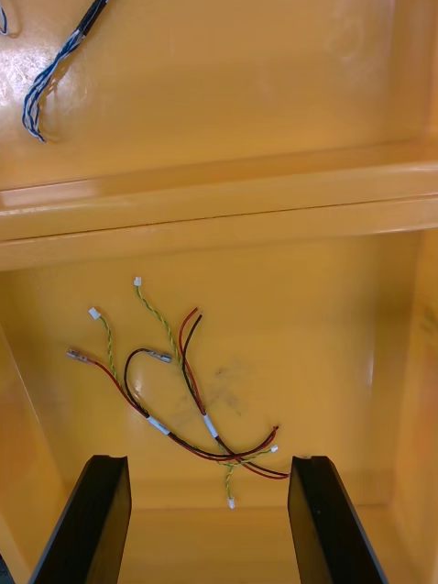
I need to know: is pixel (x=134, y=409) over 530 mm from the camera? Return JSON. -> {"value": false}
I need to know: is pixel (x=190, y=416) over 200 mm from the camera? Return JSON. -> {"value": true}
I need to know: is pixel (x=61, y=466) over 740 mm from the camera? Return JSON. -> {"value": false}
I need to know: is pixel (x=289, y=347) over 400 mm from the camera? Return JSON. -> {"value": false}
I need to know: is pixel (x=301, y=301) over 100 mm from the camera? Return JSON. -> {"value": true}
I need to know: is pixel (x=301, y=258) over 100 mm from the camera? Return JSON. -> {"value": true}
